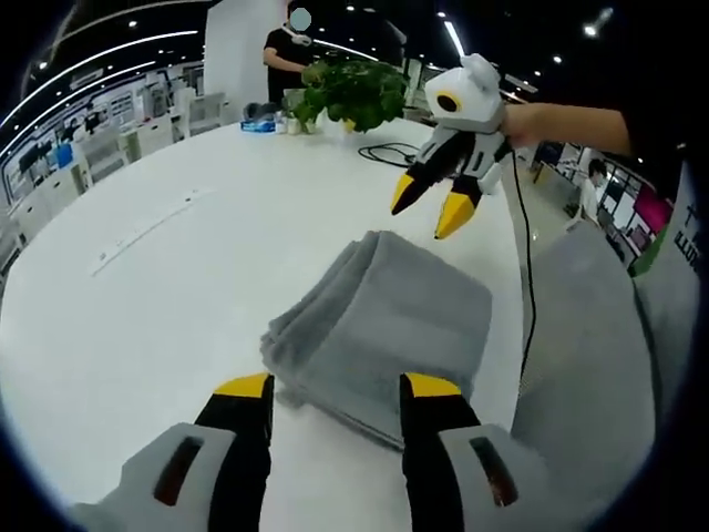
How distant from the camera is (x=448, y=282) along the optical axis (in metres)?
0.216

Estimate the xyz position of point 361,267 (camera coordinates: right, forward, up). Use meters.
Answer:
(0.015, 0.234, 0.002)

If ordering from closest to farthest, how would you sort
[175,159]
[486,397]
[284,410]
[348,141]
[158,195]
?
[284,410] < [486,397] < [158,195] < [175,159] < [348,141]

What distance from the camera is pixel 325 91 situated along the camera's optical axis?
533 mm

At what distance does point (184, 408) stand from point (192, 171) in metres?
0.548

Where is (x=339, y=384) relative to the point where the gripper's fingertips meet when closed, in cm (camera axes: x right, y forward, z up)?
(-0.2, 2.1, -2.6)

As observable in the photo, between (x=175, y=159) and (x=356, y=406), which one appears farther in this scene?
(x=175, y=159)

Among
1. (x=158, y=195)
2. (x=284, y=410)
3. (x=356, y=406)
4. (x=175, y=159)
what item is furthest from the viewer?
(x=175, y=159)

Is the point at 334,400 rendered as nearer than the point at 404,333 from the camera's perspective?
Yes

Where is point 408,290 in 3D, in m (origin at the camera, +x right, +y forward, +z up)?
(0.057, 0.214, -0.020)

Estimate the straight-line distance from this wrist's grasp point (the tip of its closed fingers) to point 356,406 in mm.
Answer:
40

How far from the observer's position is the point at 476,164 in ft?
0.629

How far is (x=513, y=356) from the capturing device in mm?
221

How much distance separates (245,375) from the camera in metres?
0.179

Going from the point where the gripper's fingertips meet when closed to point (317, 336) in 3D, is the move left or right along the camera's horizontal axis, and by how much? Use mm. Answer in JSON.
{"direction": "left", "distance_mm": 21}

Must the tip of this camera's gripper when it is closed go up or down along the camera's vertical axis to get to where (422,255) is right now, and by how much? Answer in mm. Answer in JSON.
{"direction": "up", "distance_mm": 65}

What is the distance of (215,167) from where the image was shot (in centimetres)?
47.7

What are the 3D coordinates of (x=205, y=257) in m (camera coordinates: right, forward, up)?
(-0.186, 0.269, 0.016)

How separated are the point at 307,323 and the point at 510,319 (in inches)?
10.64

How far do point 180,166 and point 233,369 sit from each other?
0.604 m

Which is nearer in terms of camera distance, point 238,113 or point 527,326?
point 527,326

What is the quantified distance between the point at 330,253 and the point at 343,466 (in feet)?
0.798

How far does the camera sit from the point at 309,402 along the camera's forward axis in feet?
0.565

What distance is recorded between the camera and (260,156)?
53.9 cm

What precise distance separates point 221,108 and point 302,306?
117.73 inches

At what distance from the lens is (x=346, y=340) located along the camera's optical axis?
0.584ft

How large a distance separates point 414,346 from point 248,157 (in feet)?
1.944
